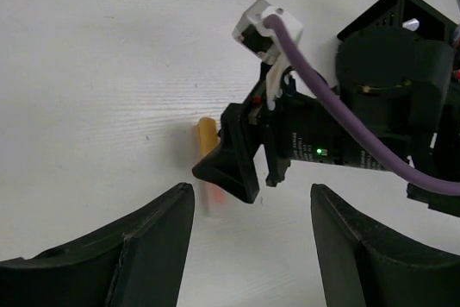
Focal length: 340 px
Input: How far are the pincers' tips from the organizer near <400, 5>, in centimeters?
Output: About 37.1 cm.
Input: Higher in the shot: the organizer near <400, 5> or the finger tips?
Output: The organizer near <400, 5>.
